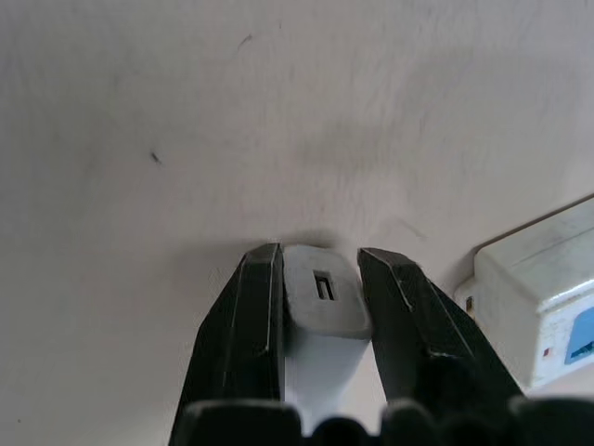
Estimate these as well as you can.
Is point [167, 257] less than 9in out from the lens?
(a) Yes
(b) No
(a)
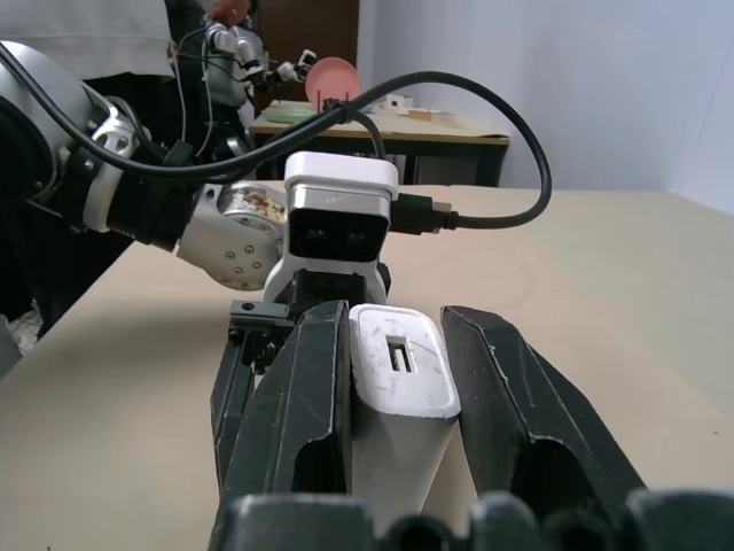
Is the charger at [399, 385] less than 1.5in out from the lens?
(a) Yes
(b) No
(b)
